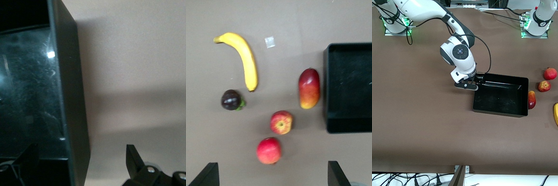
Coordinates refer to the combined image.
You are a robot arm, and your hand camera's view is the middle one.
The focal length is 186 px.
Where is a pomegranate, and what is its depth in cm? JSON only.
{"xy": [269, 151], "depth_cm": 56.0}
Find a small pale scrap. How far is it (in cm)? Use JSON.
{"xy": [270, 41], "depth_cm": 55.2}
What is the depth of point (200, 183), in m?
0.118
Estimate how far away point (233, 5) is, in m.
0.531
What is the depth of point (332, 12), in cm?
53.5
